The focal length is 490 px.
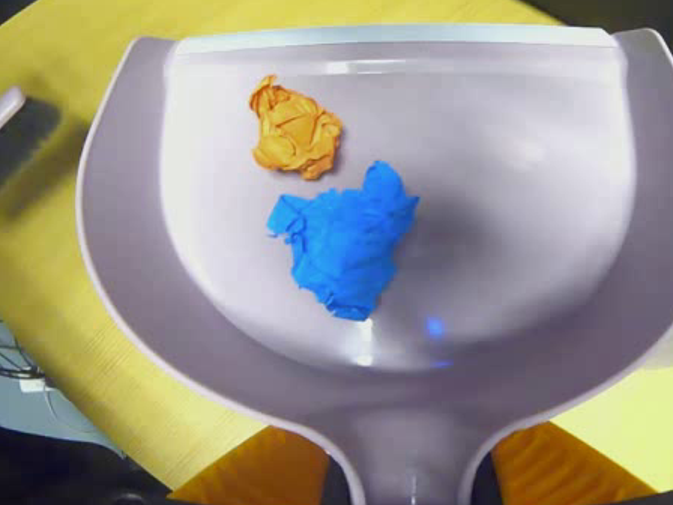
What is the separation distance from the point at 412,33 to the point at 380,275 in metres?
0.099

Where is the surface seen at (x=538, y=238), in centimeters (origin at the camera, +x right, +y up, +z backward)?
(6.7, 0.4, -15.1)

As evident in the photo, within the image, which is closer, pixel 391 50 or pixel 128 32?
pixel 391 50

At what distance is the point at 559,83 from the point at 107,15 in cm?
43.5

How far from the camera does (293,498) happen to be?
0.305 feet

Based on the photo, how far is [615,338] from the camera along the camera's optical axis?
0.388ft

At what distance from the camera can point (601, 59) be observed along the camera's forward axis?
148mm

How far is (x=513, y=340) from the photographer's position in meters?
0.145

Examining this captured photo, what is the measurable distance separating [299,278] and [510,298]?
0.070 metres

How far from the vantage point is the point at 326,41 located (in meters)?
0.163

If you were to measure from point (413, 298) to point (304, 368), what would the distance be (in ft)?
0.145

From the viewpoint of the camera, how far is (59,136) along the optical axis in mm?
350

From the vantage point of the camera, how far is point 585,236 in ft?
0.483

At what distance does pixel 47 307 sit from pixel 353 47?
30.4cm

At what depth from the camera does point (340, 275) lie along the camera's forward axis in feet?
0.510

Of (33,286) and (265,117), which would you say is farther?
(33,286)

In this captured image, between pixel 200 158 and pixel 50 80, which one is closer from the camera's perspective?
pixel 200 158

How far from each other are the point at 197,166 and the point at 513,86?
0.122m

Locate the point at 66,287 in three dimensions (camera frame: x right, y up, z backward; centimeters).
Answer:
(-20.2, -3.7, -32.1)

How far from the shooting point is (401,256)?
0.159 m

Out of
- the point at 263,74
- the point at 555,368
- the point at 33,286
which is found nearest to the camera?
the point at 555,368

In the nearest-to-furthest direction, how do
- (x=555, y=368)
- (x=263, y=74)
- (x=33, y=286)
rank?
1. (x=555, y=368)
2. (x=263, y=74)
3. (x=33, y=286)

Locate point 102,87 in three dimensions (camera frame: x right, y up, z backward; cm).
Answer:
(-21.1, 15.2, -36.5)
